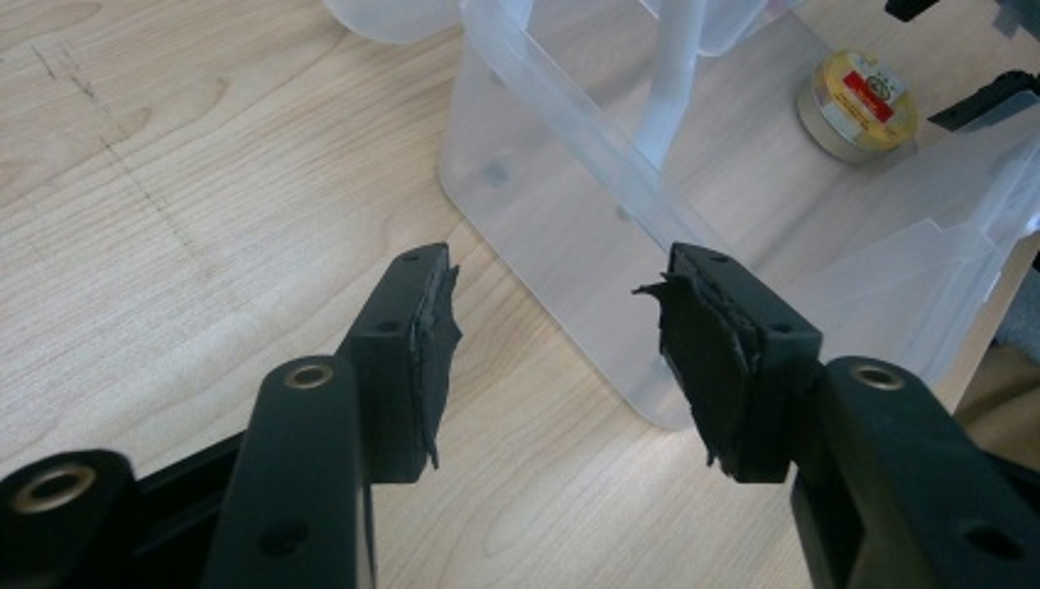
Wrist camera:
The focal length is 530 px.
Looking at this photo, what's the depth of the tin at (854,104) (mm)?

313 mm

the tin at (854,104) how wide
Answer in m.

0.07 m

